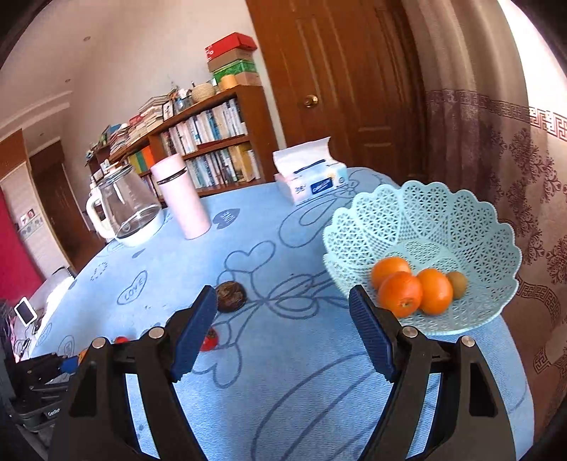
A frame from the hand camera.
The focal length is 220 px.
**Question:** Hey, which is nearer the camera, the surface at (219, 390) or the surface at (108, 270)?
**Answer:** The surface at (219, 390).

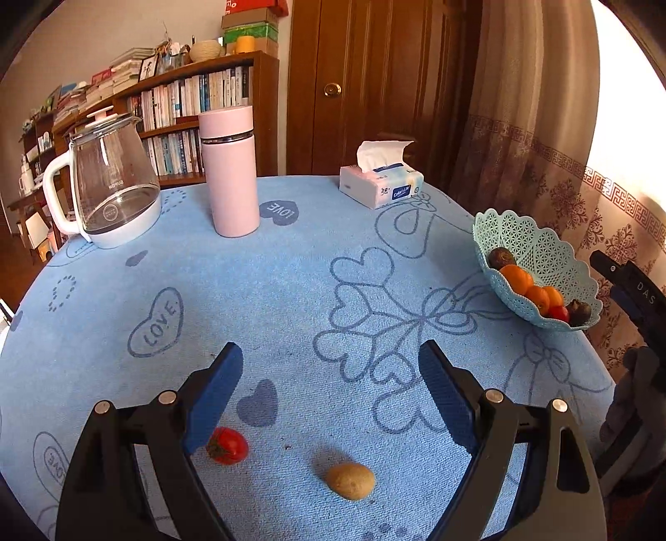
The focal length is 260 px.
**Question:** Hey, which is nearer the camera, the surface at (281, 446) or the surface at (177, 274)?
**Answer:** The surface at (281, 446).

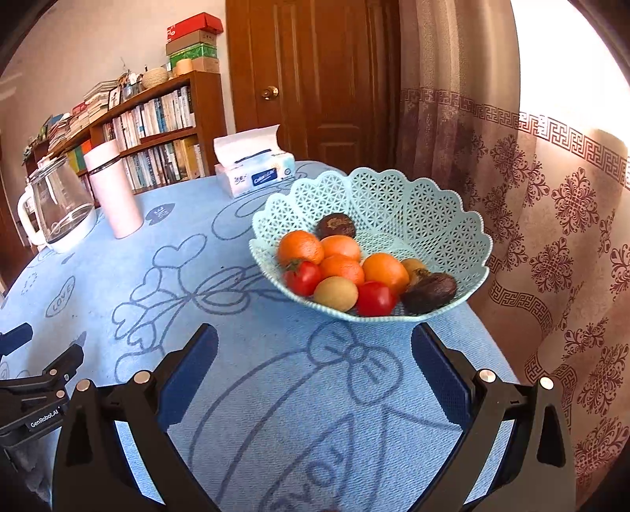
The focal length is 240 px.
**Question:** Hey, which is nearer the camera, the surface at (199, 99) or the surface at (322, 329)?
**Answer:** The surface at (322, 329).

